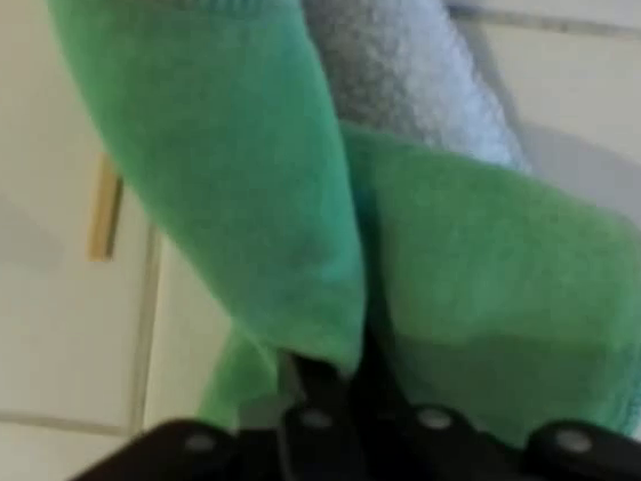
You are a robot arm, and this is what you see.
**Question:** Need depth of the thin tan stick at pixel (106, 209) from the camera. No need to be exact.
**Answer:** The image puts the thin tan stick at pixel (106, 209) at a depth of 18 centimetres.

**Question:** Pixel (363, 256) nearer to the lens than pixel (167, 15)? Reply YES or NO.
**Answer:** NO

**Question:** Which has more distance from the camera: the towel at pixel (302, 278) or pixel (215, 442)?
**Answer:** In this photo, of pixel (215, 442) and the towel at pixel (302, 278), the more distant one is the towel at pixel (302, 278).

